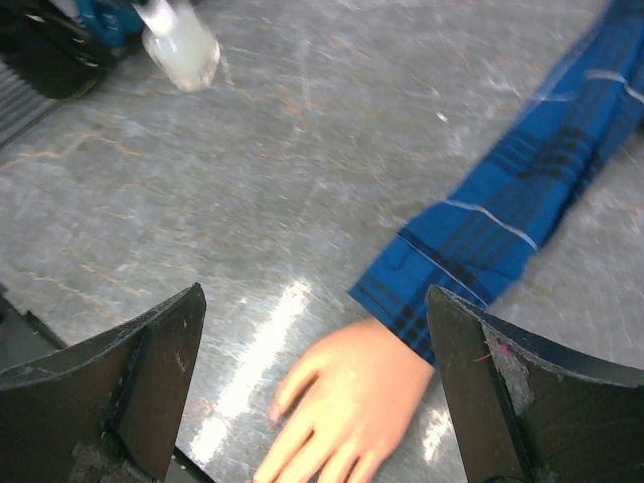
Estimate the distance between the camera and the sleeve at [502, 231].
25.5 centimetres

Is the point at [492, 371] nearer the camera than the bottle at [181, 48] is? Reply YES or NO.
YES

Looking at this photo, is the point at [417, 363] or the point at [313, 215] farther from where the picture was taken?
the point at [313, 215]

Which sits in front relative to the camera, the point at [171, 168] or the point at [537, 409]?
the point at [537, 409]

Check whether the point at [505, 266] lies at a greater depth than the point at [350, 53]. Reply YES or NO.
NO

